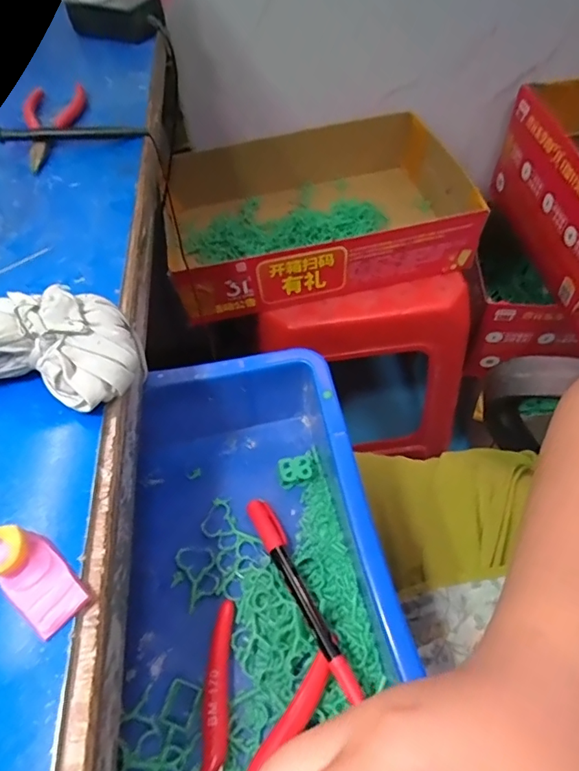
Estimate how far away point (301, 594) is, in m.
0.307
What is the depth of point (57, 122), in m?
0.413
